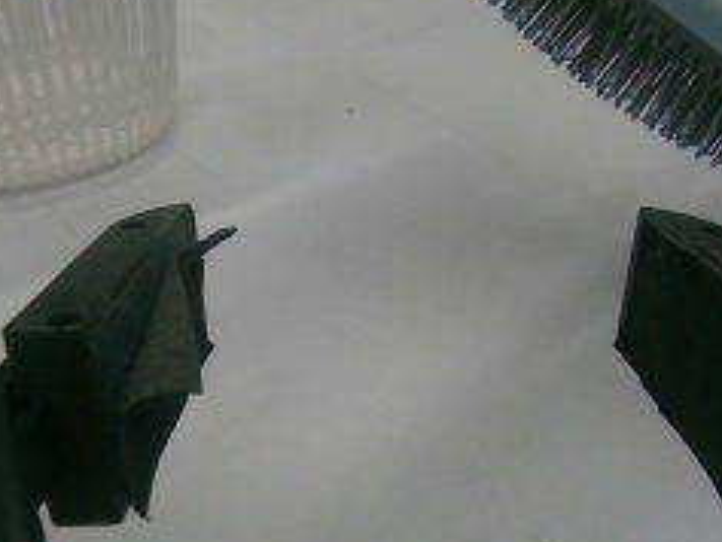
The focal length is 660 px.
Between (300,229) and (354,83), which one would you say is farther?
(354,83)

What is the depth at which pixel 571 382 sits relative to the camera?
0.710ft

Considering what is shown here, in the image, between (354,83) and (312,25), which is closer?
(354,83)

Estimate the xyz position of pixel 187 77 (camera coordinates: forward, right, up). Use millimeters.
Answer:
(343, -88, 98)

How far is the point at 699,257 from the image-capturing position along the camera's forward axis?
0.09 metres

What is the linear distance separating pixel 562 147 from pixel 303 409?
0.698 feet

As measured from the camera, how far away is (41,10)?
22.0cm

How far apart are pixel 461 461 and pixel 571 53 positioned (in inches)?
4.78

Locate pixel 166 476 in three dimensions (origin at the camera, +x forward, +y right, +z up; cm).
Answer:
(17.5, -5.2, -5.5)

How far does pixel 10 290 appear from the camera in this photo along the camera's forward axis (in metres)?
0.22

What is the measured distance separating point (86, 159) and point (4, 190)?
3.2 centimetres

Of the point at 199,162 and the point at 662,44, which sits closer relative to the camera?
the point at 662,44

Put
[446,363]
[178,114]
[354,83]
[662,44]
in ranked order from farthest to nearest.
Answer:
[354,83]
[178,114]
[446,363]
[662,44]

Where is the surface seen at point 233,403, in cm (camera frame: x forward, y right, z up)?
(19.5, -3.8, -3.9)

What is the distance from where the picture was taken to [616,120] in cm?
37.2

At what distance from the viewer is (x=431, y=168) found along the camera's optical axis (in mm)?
305

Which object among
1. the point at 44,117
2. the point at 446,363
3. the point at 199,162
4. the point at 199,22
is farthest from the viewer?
the point at 199,22

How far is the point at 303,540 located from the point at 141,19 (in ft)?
0.64

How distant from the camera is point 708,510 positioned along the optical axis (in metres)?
0.19

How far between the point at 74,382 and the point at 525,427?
0.15 metres

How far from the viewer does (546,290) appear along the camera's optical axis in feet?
0.82

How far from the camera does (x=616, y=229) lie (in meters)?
0.29

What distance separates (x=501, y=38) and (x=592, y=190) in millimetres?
176
